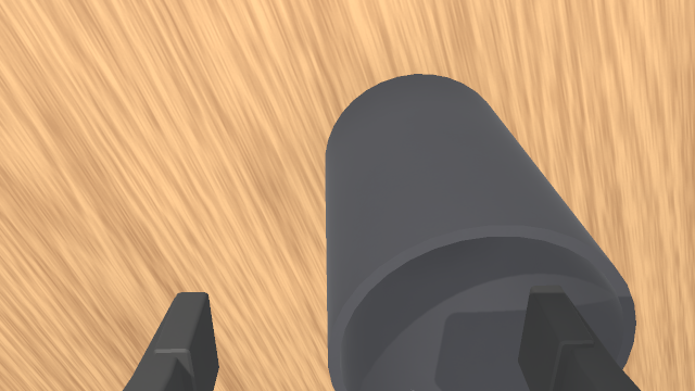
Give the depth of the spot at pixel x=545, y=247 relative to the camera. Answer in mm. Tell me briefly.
About 189 millimeters.
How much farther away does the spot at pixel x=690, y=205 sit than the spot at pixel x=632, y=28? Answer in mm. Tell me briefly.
That's about 41 millimeters.
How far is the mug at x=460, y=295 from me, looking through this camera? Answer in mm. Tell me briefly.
214 millimeters or so.
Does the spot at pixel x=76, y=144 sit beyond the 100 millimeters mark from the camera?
Yes.
